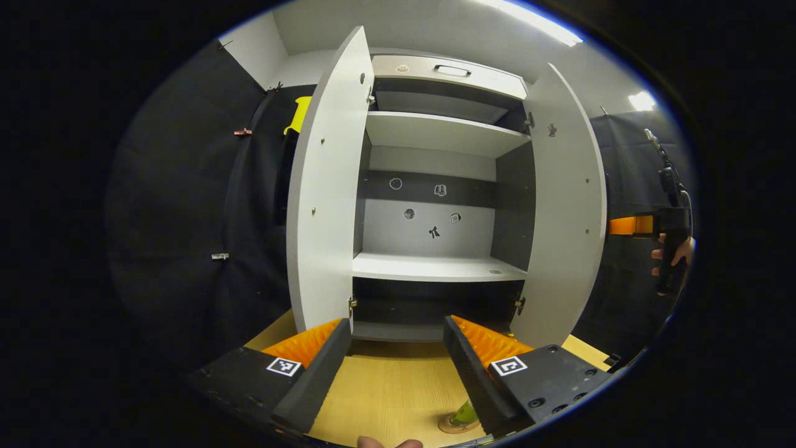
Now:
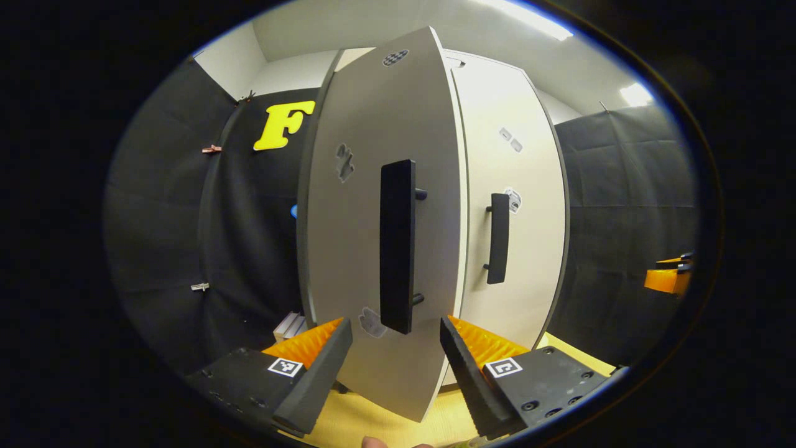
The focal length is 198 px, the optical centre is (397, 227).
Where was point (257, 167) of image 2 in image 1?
[285, 151]
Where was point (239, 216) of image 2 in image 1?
[266, 193]
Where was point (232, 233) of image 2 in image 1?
[258, 209]
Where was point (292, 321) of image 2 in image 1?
hidden
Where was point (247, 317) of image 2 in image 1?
[262, 289]
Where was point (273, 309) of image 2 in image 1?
hidden
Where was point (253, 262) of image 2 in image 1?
[275, 236]
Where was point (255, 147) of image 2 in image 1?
[284, 133]
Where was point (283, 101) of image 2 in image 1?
[309, 93]
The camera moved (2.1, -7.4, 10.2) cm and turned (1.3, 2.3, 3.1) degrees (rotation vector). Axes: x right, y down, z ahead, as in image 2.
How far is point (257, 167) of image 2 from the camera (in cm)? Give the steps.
In image 1: (285, 151)
Lens distortion: too large to triangulate
Depth ≈ 68.9 cm
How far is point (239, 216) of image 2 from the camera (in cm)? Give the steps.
In image 1: (266, 193)
Lens distortion: too large to triangulate
Depth ≈ 66.3 cm
